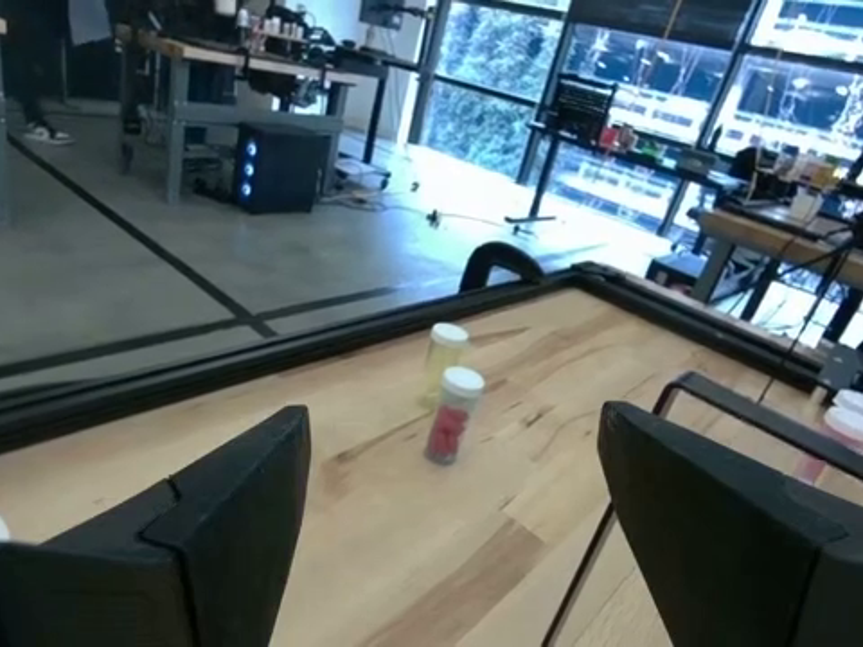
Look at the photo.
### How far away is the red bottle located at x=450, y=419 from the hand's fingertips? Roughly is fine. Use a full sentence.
Distance from the claw tips to the red bottle located at x=450, y=419 is estimated at 27 cm.

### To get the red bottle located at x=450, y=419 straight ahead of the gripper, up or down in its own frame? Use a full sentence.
In the end effector's frame, the vertical direction toward the red bottle located at x=450, y=419 is down.

